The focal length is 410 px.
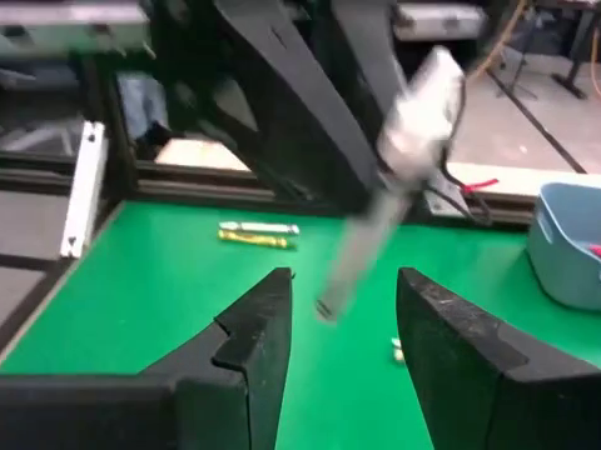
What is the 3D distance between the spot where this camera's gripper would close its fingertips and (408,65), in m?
0.097

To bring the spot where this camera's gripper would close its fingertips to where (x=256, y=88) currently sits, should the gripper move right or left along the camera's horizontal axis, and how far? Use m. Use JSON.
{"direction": "left", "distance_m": 0.025}

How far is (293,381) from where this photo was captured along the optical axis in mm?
335

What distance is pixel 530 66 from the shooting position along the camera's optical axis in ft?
13.488

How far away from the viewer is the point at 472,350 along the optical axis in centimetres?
6.6

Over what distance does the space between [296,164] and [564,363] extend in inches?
2.64

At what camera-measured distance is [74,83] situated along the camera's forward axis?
0.132 meters

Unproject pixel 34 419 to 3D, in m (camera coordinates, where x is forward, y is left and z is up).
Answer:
(0.035, 0.022, -0.016)

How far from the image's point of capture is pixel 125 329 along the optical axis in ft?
1.220

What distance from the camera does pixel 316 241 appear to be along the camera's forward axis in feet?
1.598

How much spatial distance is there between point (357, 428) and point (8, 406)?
12.20 inches

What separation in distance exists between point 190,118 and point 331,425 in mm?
263

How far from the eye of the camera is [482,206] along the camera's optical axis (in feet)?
1.712

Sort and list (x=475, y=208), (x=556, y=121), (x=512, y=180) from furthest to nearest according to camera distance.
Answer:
1. (x=556, y=121)
2. (x=512, y=180)
3. (x=475, y=208)

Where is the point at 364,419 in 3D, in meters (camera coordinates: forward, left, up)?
(0.311, -0.050, -0.149)

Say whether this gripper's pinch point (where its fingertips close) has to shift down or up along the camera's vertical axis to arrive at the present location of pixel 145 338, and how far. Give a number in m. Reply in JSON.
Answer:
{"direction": "down", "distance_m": 0.082}

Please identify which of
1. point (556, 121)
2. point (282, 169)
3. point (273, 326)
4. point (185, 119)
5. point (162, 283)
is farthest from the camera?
point (556, 121)

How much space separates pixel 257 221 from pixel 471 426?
0.453m

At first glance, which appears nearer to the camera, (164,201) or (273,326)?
(273,326)

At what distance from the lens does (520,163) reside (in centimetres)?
250.2

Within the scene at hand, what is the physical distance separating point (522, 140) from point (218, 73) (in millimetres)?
3148

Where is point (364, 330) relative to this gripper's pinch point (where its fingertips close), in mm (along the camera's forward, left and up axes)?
(271, -46, -81)

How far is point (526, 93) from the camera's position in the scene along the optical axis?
3.621 m

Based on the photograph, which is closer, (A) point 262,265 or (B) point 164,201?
(A) point 262,265

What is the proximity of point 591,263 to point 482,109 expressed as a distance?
3.259 m

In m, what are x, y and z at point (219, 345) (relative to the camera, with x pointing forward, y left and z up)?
(0.066, 0.013, -0.019)
